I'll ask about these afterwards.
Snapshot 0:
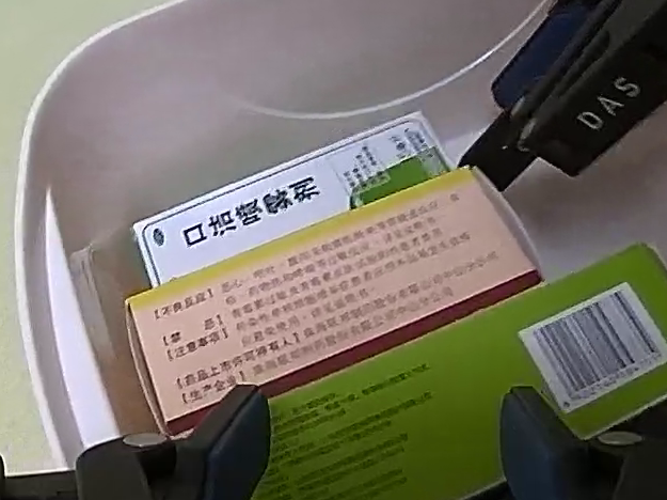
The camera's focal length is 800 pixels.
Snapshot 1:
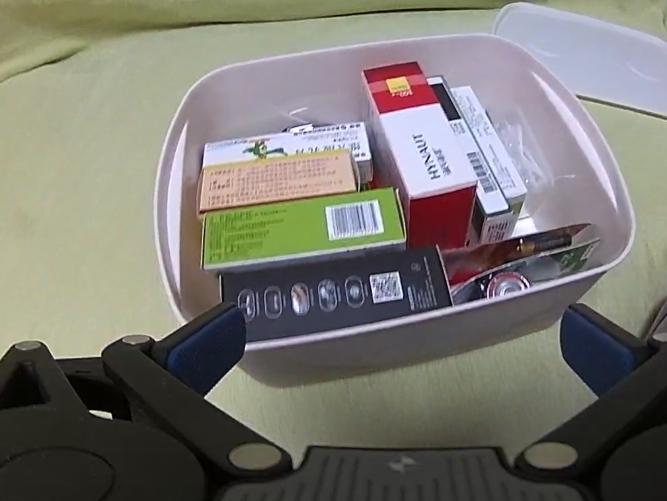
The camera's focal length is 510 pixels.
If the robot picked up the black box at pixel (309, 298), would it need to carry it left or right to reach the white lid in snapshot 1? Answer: Right.
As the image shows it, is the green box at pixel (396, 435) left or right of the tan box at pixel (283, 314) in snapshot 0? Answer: Right.
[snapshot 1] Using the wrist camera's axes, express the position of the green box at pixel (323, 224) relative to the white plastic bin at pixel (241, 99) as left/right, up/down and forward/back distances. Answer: 8.2 cm to the right, then 9.2 cm down, then 8.9 cm back.
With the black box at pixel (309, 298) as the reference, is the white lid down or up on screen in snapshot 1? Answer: Up.
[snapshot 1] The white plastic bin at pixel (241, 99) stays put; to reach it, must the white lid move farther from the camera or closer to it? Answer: Closer.
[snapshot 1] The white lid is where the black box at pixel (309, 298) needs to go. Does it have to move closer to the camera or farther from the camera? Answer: Farther.
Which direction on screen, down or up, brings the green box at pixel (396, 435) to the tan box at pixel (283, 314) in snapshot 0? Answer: Up.
